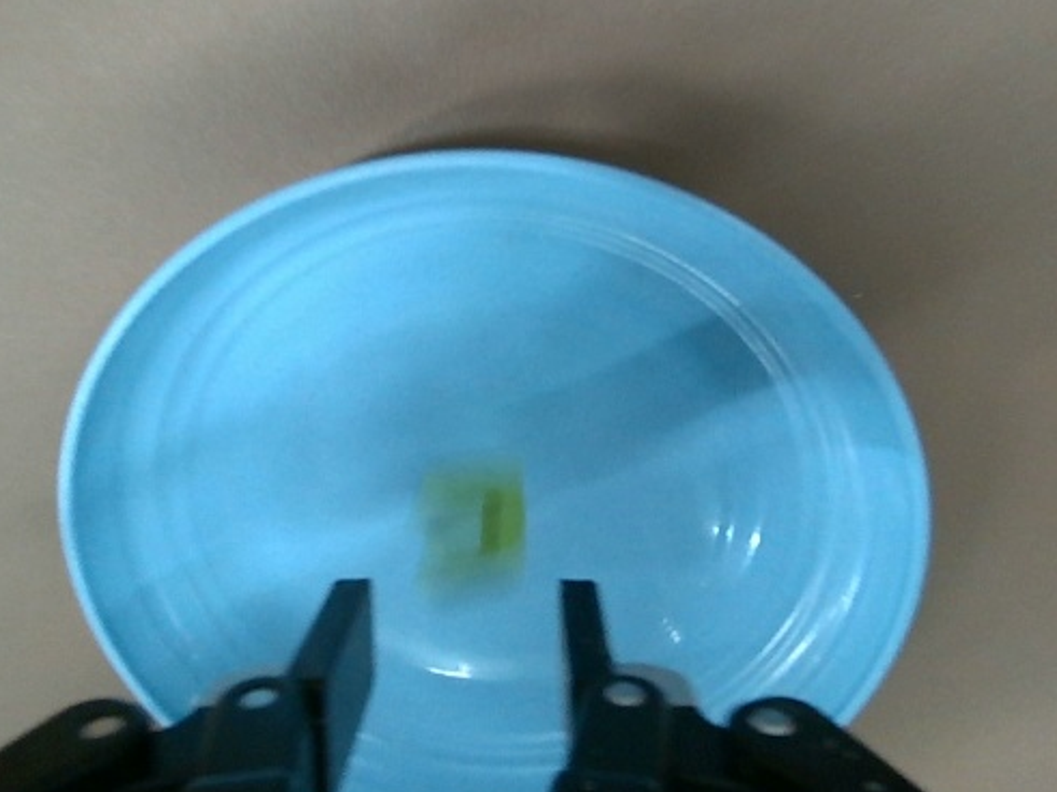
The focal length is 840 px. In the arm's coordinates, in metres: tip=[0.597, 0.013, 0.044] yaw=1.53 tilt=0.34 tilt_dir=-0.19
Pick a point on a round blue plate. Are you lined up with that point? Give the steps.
Round blue plate: pixel (252, 326)
Spot straight below the gripper: (480, 489)
Gap right in the picture ~ -0.050 m
Gap up in the picture ~ 0.044 m
Picture right, in the arm's axes = (cos(yaw), sin(yaw)) = (cos(1.53), sin(1.53)) = (0.041, 0.999)
Picture up, in the arm's axes = (-sin(yaw), cos(yaw)) = (-0.999, 0.041)
Move = gap right * picture right + gap up * picture up = -0.050 * (0.041, 0.999) + 0.044 * (-0.999, 0.041) = (-0.046, -0.048) m
Goal = tip + move = (0.597, 0.013) + (-0.046, -0.048) = (0.551, -0.035) m
Length of the move = sqrt((-0.046)**2 + (-0.048)**2) = 0.066 m
Lined up (within 0.02 m)? 0.066 >= 0.02, so no
